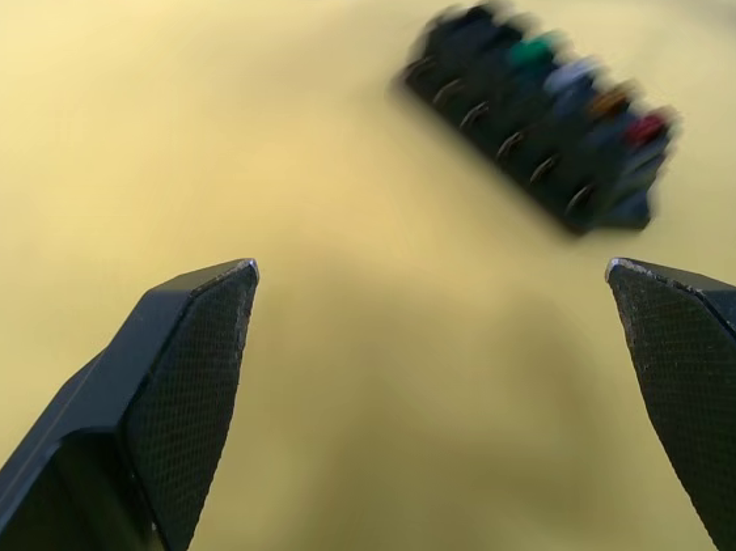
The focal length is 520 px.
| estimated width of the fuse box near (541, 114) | 4.7 cm |
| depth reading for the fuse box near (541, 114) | 17.1 cm |
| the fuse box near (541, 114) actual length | 10.0 cm |
